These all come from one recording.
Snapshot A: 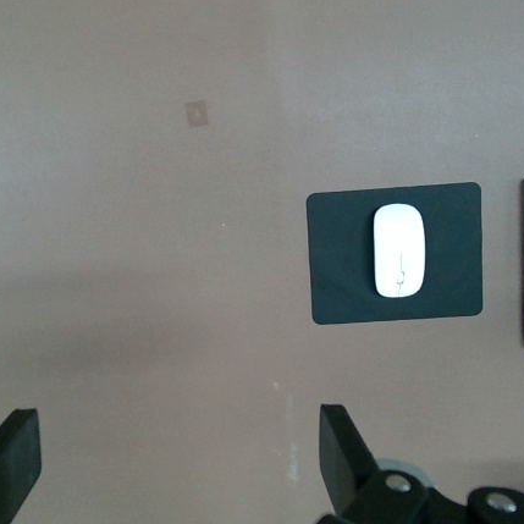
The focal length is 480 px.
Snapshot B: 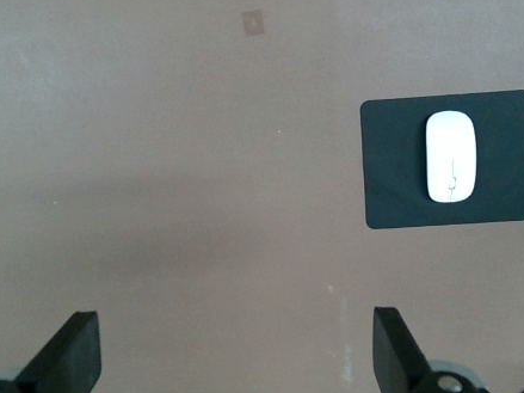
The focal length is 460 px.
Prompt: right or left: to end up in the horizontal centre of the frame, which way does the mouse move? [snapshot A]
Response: Left

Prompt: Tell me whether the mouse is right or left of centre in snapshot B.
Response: Right

